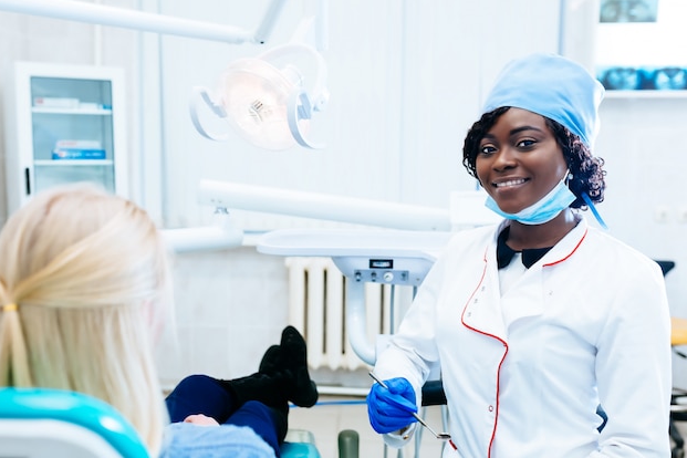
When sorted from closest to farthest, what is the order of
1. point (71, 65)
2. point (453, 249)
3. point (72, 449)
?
point (72, 449) < point (453, 249) < point (71, 65)

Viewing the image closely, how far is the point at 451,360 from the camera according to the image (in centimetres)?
119

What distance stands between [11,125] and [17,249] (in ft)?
7.89

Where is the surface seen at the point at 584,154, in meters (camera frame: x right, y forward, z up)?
(0.42, 1.11, 0.13)

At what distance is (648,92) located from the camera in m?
2.77

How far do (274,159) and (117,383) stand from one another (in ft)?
7.89

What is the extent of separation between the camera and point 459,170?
291 cm

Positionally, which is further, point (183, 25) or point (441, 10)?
point (441, 10)

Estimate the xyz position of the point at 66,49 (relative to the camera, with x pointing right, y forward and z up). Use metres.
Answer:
(-1.31, 2.98, 0.85)

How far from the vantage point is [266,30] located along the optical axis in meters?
1.10

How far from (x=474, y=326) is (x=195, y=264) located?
2.19 metres

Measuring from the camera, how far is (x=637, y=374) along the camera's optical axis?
976mm

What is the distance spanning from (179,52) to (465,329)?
7.44 ft

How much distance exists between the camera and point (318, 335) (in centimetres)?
300

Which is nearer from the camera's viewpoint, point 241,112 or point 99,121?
point 241,112

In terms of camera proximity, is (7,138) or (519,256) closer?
(519,256)

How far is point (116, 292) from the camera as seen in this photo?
1.95 ft

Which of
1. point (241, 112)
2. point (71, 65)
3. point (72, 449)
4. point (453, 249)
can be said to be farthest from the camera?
point (71, 65)

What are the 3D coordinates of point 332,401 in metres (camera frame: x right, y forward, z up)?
(-0.05, 3.03, -0.83)

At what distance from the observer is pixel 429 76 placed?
2.88m

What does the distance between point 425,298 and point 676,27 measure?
7.13 ft

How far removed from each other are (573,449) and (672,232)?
2.15 metres

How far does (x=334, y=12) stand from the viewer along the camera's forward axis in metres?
2.87
